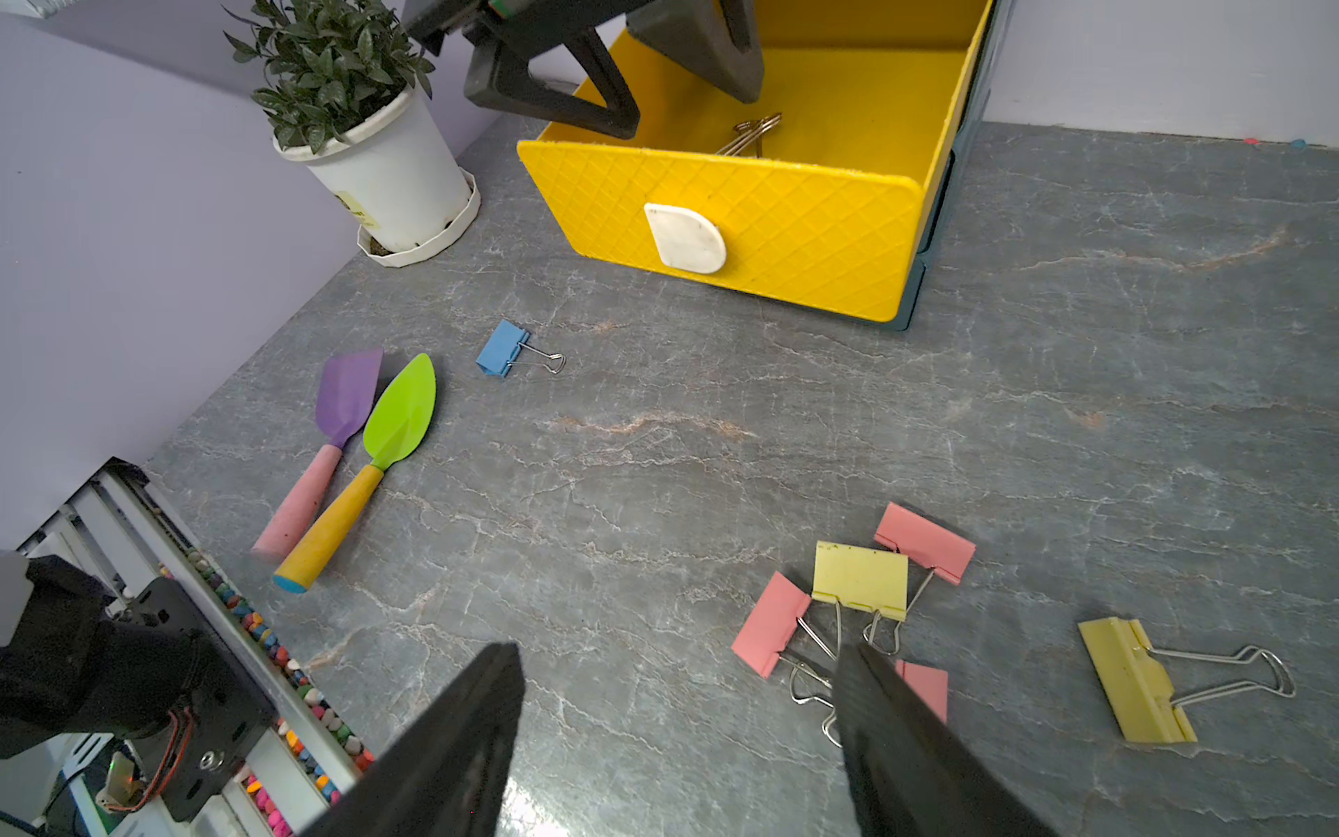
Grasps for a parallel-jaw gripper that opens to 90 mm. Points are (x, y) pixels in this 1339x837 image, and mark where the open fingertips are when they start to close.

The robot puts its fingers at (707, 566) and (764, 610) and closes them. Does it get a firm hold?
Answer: No

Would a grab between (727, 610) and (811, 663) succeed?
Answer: Yes

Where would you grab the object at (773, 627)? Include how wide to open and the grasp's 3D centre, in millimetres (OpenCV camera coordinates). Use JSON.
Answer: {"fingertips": [[740, 602], [807, 654]], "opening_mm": 47, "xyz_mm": [61, 125, 288]}

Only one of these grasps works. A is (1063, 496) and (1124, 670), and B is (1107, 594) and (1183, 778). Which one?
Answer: B

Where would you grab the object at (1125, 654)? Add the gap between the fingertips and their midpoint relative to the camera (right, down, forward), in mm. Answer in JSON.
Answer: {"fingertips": [[1093, 603], [1163, 766]], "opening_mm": 69, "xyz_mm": [231, 129, 240]}

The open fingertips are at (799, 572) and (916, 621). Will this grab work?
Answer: Yes

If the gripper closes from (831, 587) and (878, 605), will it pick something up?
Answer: No

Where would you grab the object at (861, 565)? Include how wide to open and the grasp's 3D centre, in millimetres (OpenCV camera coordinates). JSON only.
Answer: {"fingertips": [[789, 562], [930, 609]], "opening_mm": 82, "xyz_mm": [112, 100, 286]}

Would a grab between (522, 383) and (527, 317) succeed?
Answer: No

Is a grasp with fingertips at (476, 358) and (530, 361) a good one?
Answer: Yes

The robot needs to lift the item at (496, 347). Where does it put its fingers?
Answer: [[478, 378], [535, 330]]

